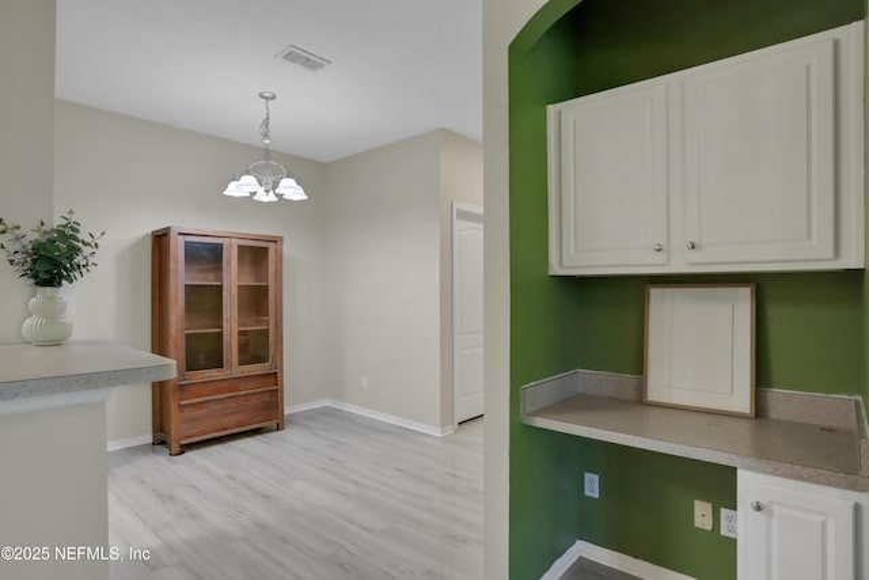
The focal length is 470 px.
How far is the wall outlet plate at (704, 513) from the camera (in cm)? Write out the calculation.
Opposite edges: (703, 500), (703, 529)
True size ≈ 11.8 cm
Size in the image = 529 − 500 = 29 px
Depth = focal length × true size / size in the image = 470 × 11.8 / 29 = 191.2 cm
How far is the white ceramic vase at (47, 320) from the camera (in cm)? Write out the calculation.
Opposite edges: (47, 286), (47, 345)
True size ≈ 18.6 cm
Size in the image = 345 − 286 = 59 px
Depth = focal length × true size / size in the image = 470 × 18.6 / 59 = 148.2 cm
